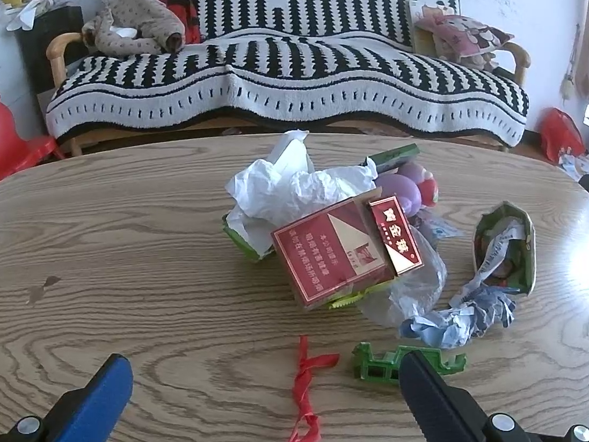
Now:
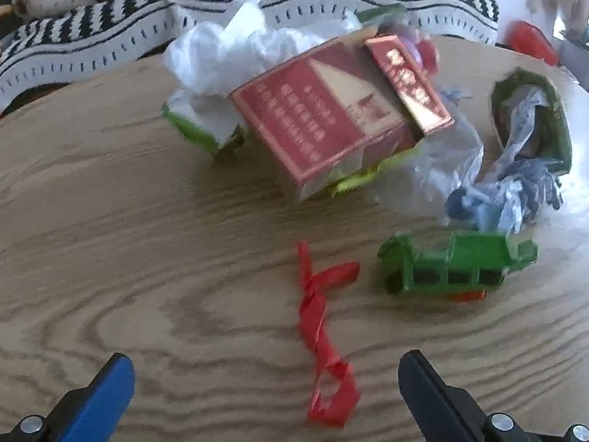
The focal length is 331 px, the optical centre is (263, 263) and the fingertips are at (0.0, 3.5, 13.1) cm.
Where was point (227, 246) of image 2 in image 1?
[254, 329]
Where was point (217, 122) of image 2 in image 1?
[259, 237]
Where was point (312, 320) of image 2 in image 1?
[301, 387]
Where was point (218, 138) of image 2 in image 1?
[258, 253]
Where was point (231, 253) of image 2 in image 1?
[256, 334]
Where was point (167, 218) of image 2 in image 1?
[214, 299]
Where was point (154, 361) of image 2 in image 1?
[195, 396]
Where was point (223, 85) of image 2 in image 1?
[267, 212]
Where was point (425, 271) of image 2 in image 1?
[377, 368]
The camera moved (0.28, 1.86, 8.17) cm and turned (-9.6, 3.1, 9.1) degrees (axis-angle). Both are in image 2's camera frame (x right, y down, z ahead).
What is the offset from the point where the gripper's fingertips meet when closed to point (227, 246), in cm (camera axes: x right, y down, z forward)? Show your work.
In image 1: (254, 329)
Lens distortion: small
With the camera's turn undone = (254, 329) rotated by (9.6, -3.1, -9.1) degrees = (242, 275)
Shift in y = 275 - 246 = 29 px
Pixels from centre = 275 - 263 = 12 px
Depth = (focal length × move down - pixels from centre × move ahead) / shift = (331 × 1.86 - 12 × 8.17) / 29 = (615.66 - 98.04) / 29 = 517.62 / 29 = 17.8 cm
Right of the camera = (x - centre x) × depth / focal length = (227 - 263) × 17.8 / 331 = -1.9 cm
Down from the camera = (y - centre y) × depth / focal length = (246 - 263) × 17.8 / 331 = -0.9 cm
From the fingertips = (right, down, depth) - fingertips = (-1.9, -0.9, 17.8) - (0.0, 3.5, 13.1) = (-1.9, -4.4, 4.7) cm
Is that point where the fingertips would close? no
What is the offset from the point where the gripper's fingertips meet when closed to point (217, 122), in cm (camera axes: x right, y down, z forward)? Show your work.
In image 1: (259, 237)
Lens distortion: too large to triangulate
Estimated depth ≈ 17.0 cm
Right of the camera ≈ -2.5 cm
Down from the camera ≈ -7.8 cm
From the fingertips = (right, down, depth) - fingertips = (-2.5, -7.8, 17.0) - (0.0, 3.5, 13.1) = (-2.5, -11.3, 3.9) cm
Is that point where the fingertips would close? no
